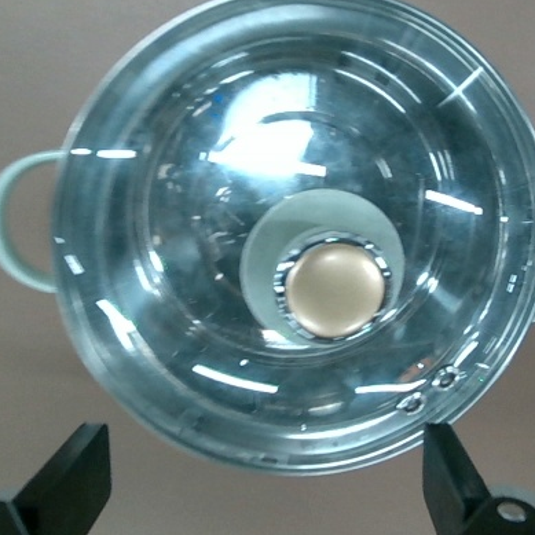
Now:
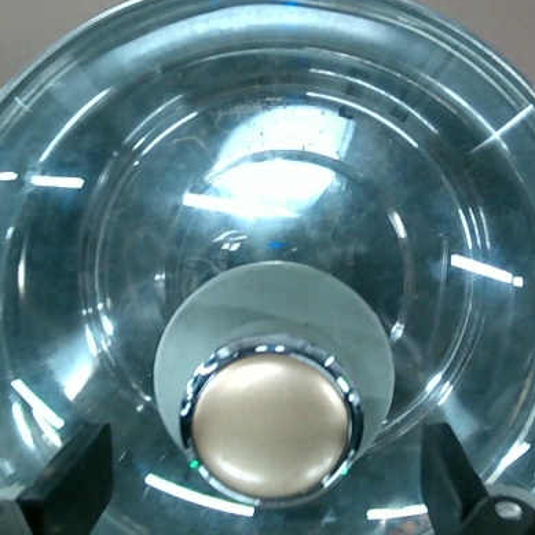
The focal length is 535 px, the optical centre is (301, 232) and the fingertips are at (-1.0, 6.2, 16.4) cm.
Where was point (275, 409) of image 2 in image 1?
[340, 277]
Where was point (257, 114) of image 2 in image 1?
[274, 83]
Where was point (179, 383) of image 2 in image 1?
[265, 274]
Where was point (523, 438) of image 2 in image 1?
[487, 309]
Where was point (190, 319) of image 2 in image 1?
[267, 231]
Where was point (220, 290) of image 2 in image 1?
[286, 210]
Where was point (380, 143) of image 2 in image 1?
[367, 103]
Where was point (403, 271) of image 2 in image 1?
[390, 204]
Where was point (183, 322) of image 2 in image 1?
[262, 233]
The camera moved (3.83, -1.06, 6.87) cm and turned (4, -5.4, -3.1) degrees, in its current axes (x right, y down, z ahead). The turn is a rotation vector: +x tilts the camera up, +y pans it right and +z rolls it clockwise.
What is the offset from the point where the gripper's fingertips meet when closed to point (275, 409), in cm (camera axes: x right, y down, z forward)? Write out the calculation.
In image 1: (340, 277)
Lens distortion: small
Corrected for the turn = (340, 277) rotated by (-4, 5.4, 3.1) degrees = (388, 319)
Parallax in x = 388 - 275 = 113 px
Pixels from centre = 388 - 301 = 87 px
Depth = (focal length * move right - pixels from centre * move ahead) / parallax = (535 * 3.83 - 87 * 6.87) / 113 = (2049.05 - 597.69) / 113 = 1451.36 / 113 = 12.8 cm
Right of the camera = (x - centre x) * depth / focal length = (275 - 301) * 12.8 / 535 = -0.6 cm
Down from the camera = (y - centre y) * depth / focal length = (409 - 232) * 12.8 / 535 = 4.2 cm
Offset = (right, down, depth) - fingertips = (-0.6, 4.2, 12.8) - (-1.0, 6.2, 16.4) = (0.4, -2.0, -3.6) cm
Between the fingers? no
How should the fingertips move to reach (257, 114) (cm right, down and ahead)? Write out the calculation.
In image 1: (274, 83)
Lens distortion: small
Corrected for the turn = (274, 83) rotated by (-4, 5.4, 3.1) degrees = (331, 123)
Parallax in x = 331 - 257 = 74 px
Pixels from centre = 331 - 301 = 30 px
Depth = (focal length * move right - pixels from centre * move ahead) / parallax = (535 * 3.83 - 30 * 6.87) / 74 = (2049.05 - 206.1) / 74 = 1842.95 / 74 = 24.9 cm
Right of the camera = (x - centre x) * depth / focal length = (257 - 301) * 24.9 / 535 = -2.0 cm
Down from the camera = (y - centre y) * depth / focal length = (114 - 232) * 24.9 / 535 = -5.5 cm
Offset = (right, down, depth) - fingertips = (-2.0, -5.5, 24.9) - (-1.0, 6.2, 16.4) = (-1.0, -11.7, 8.5) cm
Between the fingers? no
